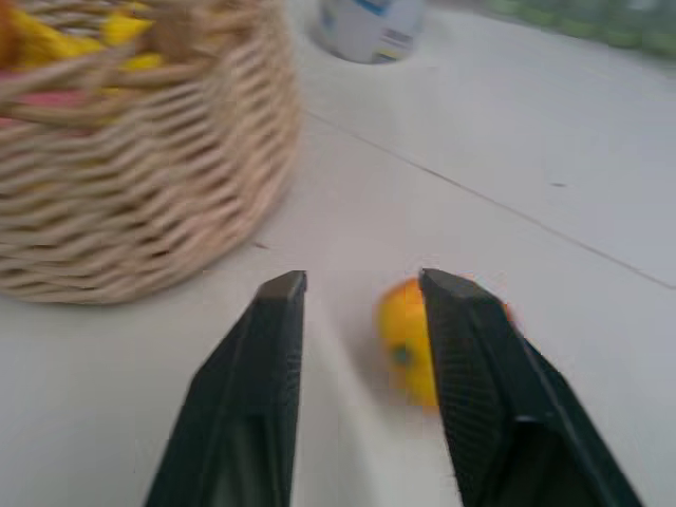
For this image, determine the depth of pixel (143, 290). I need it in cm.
Roughly 18.1 centimeters.
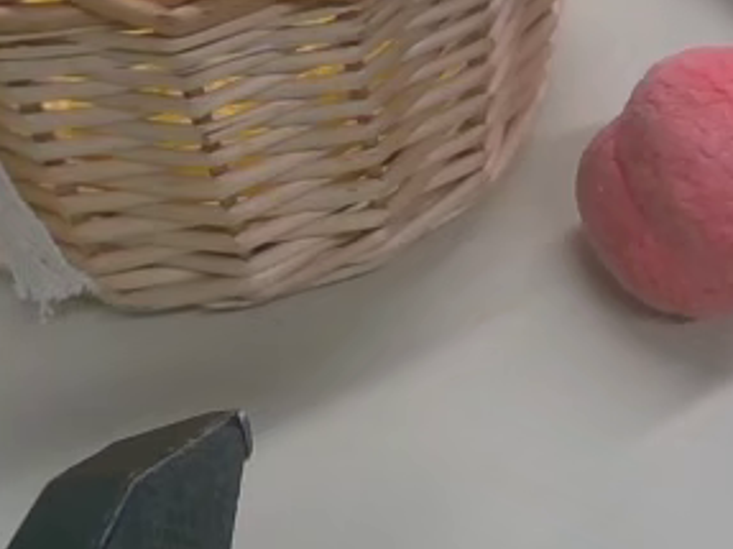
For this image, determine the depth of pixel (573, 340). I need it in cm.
Roughly 26.1 centimeters.
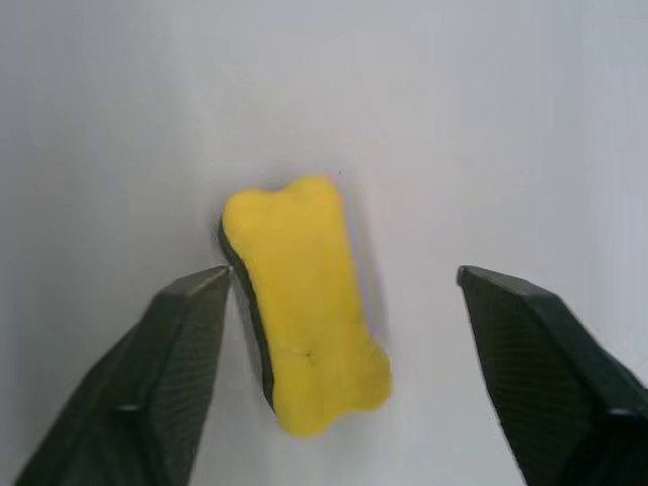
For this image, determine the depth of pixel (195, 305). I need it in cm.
Roughly 7.4 centimeters.
